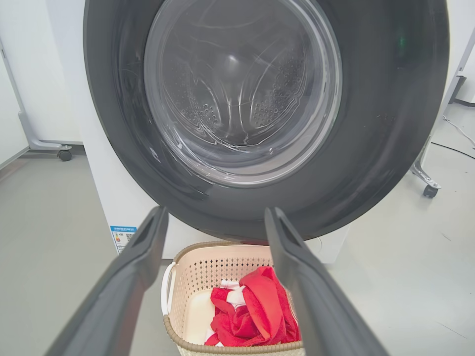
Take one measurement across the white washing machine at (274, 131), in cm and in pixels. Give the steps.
Physical size ≈ 51.6 cm
Edges: (80, 131), (429, 131)
Size in the image = 429 - 80 = 349 px
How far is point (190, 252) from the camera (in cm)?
50.1
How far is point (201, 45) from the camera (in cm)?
40.1
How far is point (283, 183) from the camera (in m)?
0.418
